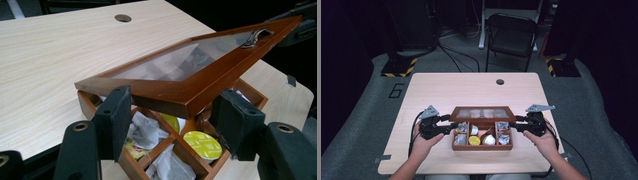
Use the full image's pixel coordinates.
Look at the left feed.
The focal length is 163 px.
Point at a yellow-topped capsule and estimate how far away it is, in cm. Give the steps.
Pixel: (202, 145)
Edge pixels: (191, 131), (218, 158)
Apparent span = sqrt((218 - 191)^2 + (158 - 131)^2) = 38 px
Physical span ≈ 5.1 cm
Distance from the camera = focal length * physical span / apparent span = 163 * 5.1 / 38 = 21.9 cm
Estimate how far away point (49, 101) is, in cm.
25.8
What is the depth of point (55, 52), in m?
0.332
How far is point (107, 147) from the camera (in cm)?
7.2
